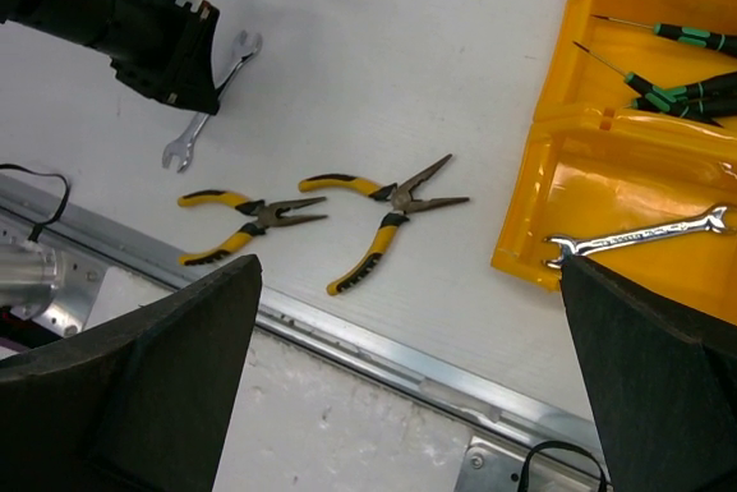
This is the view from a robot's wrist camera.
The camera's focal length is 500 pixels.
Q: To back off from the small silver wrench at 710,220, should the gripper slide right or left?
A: Left.
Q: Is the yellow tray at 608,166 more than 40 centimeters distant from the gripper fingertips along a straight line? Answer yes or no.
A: No.
